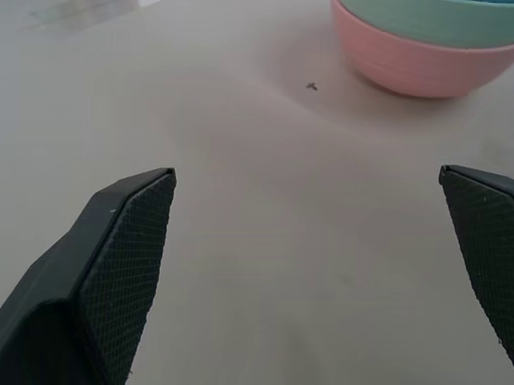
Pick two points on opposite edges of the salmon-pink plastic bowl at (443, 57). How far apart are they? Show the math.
Real size ~ 9.8 cm
Endpoints: (339, 34), (502, 71)
Size in the image = sqrt((502 - 339)**2 + (71 - 34)**2) = 167 px
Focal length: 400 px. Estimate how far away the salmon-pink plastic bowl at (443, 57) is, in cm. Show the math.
Distance from the camera = focal length * real size / size in the image = 400 * 9.8 / 167 = 23.5 cm
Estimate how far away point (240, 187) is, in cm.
20.4
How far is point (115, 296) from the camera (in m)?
0.066
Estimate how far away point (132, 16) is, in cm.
34.0
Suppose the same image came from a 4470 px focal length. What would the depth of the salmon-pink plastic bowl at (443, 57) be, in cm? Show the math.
Distance from the camera = focal length * real size / size in the image = 4470 * 9.8 / 167 = 262.3 cm
